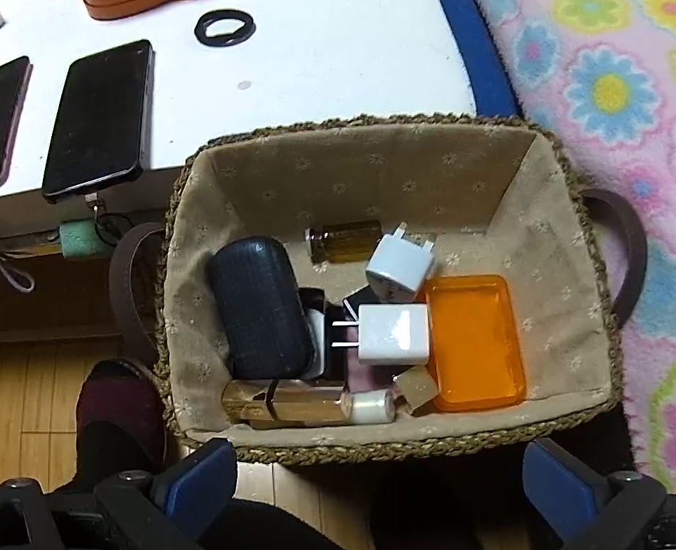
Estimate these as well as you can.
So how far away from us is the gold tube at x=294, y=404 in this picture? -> ~0.272 m.
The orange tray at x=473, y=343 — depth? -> ~0.327 m.
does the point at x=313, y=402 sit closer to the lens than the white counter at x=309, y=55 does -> Yes.
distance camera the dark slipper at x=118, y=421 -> ~0.389 m.
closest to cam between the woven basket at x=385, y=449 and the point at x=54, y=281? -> The woven basket at x=385, y=449.
